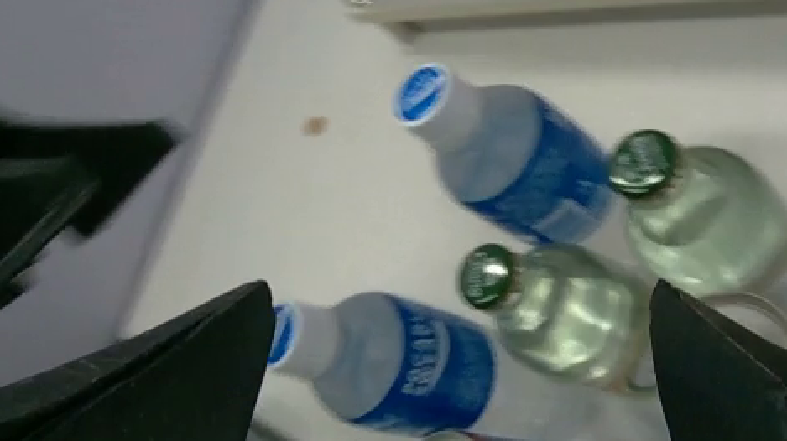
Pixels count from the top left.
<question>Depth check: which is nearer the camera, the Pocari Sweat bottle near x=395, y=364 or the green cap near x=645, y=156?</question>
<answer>the green cap</answer>
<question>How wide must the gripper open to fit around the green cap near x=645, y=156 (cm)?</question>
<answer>2.5 cm</answer>
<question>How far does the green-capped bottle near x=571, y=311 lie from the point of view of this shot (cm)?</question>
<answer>27.7 cm</answer>
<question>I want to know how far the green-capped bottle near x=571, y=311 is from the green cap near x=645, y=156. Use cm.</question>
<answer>7.5 cm</answer>
